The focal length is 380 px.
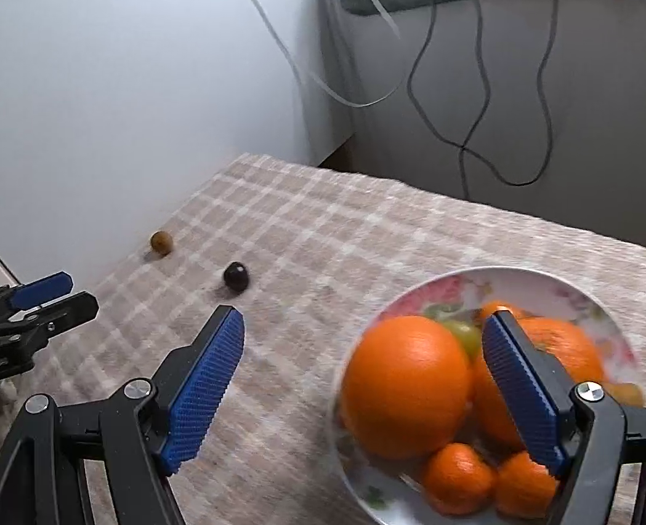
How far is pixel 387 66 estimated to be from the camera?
0.558 metres

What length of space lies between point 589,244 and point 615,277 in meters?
0.041

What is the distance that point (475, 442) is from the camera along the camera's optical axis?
6.49 inches

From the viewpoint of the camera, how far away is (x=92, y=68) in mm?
331

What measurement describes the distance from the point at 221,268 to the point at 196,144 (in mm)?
217

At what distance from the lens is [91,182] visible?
383 millimetres

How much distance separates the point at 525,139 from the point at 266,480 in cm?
55.0

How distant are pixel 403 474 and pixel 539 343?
97 millimetres

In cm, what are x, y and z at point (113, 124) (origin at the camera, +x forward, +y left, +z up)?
(37.9, 25.4, 15.3)

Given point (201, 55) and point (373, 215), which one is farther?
point (201, 55)

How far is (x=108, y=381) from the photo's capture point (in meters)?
0.290

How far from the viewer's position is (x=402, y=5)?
455mm

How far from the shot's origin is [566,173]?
1.619 ft

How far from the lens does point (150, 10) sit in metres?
0.352

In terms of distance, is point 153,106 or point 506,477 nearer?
point 506,477

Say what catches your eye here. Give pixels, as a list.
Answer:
- pale green fruit (462, 336)

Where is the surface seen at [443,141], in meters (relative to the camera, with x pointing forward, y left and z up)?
(0.588, -0.200, 0.200)

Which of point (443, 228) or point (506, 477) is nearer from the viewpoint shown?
point (506, 477)
